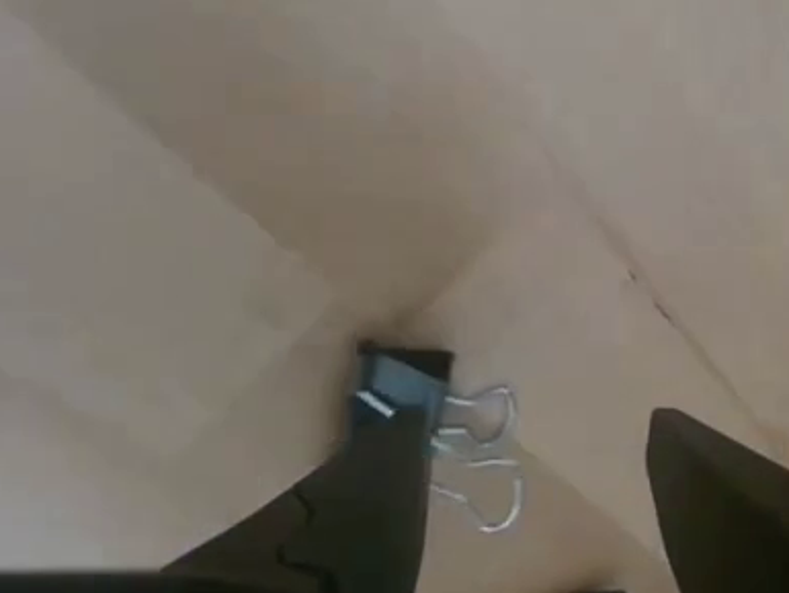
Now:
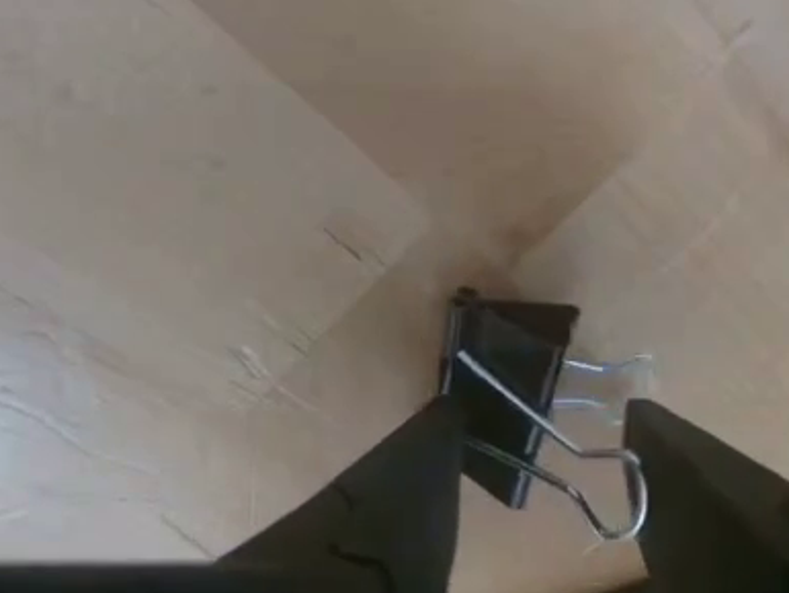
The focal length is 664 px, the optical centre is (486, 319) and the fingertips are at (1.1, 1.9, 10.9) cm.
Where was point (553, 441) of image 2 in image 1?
[445, 457]
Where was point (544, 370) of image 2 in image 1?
[429, 401]
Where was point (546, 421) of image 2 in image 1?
[436, 441]
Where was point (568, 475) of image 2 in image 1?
[456, 483]
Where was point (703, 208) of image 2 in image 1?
[551, 282]
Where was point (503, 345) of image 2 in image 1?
[397, 383]
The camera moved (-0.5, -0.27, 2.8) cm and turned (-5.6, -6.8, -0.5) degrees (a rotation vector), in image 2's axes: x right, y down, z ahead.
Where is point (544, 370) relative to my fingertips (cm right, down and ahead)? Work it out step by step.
Same point in image 1: (429, 401)
Lens distortion: small
Corrected for the turn = (429, 401) rotated by (5.6, 6.8, 0.5) degrees = (508, 335)
Shift in x = 508 − 544 = -36 px
Pixels from centre = 508 − 486 = 22 px
Depth = (focal length × move right − pixels from centre × move ahead) ÷ shift = (664 × (-0.5) − 22 × 2.8) ÷ (-36) = (-332 − 61.6) ÷ (-36) = -393.6 ÷ (-36) = 10.9 cm
Right of the camera = (x − centre x) × depth ÷ focal length = (544 − 486) × 10.9 ÷ 664 = 1.0 cm
Down from the camera = (y − centre y) × depth ÷ focal length = (370 − 319) × 10.9 ÷ 664 = 0.8 cm
From the fingertips = (right, down, depth) − fingertips = (1.0, 0.8, 10.9) − (1.1, 1.9, 10.9) = (-0.1, -1.1, 0.0) cm
Would closing now pinch that exact spot? yes
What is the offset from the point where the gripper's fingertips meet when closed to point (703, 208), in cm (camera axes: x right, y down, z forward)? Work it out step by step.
Same point in image 1: (551, 282)
Lens distortion: small
Corrected for the turn = (551, 282) rotated by (5.6, 6.8, 0.5) degrees = (634, 216)
Shift in x = 634 − 703 = -69 px
Pixels from centre = 634 − 486 = 148 px
Depth = (focal length × move right − pixels from centre × move ahead) ÷ shift = (664 × (-0.5) − 148 × 2.8) ÷ (-69) = (-332 − 414.4) ÷ (-69) = -746.4 ÷ (-69) = 10.8 cm
Right of the camera = (x − centre x) × depth ÷ focal length = (703 − 486) × 10.8 ÷ 664 = 3.5 cm
Down from the camera = (y − centre y) × depth ÷ focal length = (208 − 319) × 10.8 ÷ 664 = -1.8 cm
From the fingertips = (right, down, depth) − fingertips = (3.5, -1.8, 10.8) − (1.1, 1.9, 10.9) = (2.4, -3.7, -0.1) cm
Would closing now pinch that exact spot? no
